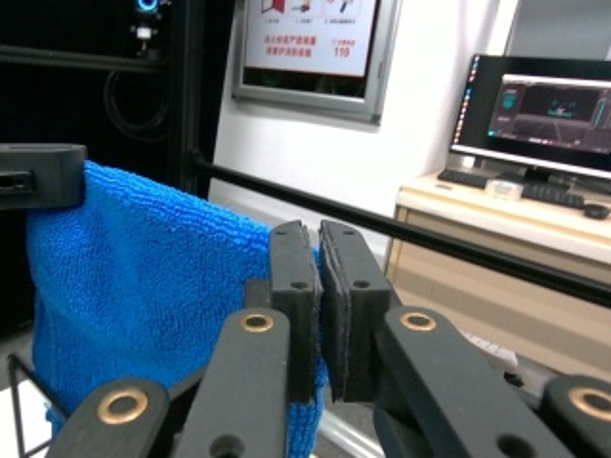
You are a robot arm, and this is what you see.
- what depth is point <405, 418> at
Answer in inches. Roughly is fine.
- ~3in
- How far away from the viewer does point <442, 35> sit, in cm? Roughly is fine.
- ~135cm
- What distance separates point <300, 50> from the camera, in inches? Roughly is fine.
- ~55in
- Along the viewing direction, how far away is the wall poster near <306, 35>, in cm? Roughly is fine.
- ~137cm
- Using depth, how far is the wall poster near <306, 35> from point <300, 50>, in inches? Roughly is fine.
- ~2in
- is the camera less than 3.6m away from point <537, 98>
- yes
